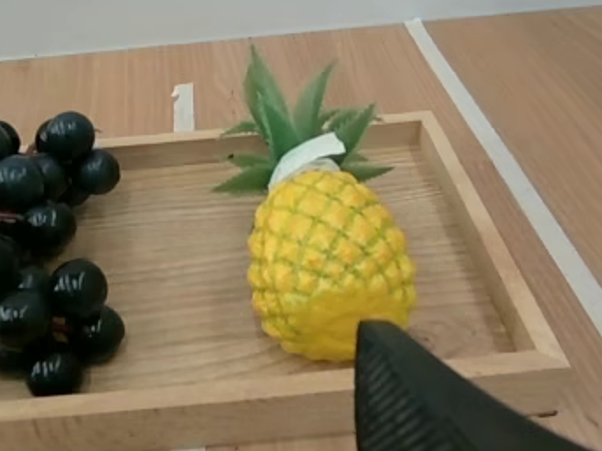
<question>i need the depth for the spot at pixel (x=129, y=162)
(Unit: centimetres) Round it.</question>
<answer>About 34 centimetres from the camera.</answer>
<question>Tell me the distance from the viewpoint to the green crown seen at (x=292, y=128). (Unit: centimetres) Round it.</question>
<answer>Its depth is about 28 centimetres.</answer>
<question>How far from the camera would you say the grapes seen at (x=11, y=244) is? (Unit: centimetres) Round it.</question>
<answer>25 centimetres.</answer>
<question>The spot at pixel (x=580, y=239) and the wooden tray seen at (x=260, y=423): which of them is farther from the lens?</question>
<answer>The spot at pixel (x=580, y=239), I'd say.</answer>
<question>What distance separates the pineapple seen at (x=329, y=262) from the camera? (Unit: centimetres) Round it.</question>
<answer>Its depth is about 22 centimetres.</answer>
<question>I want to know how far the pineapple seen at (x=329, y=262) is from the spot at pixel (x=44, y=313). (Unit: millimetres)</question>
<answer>Best guess: 97 millimetres.</answer>
